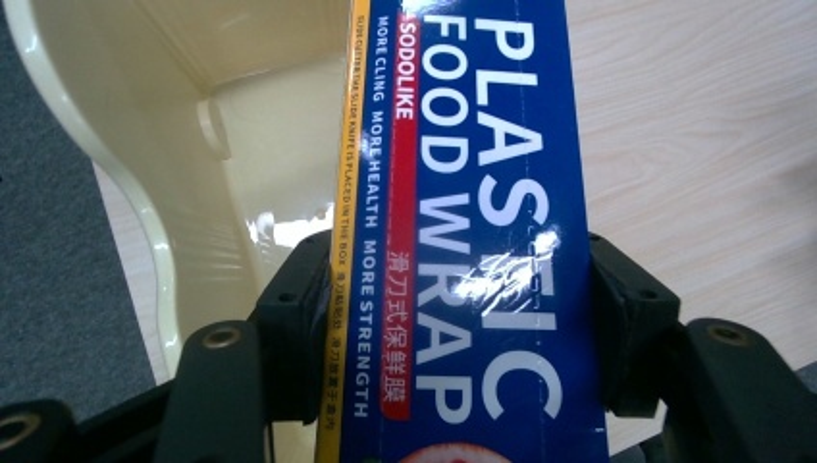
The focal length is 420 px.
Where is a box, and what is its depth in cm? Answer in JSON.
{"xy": [461, 381], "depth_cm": 8.0}
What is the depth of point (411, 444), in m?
0.07
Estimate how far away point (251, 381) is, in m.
0.06
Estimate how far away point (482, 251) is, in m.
0.09
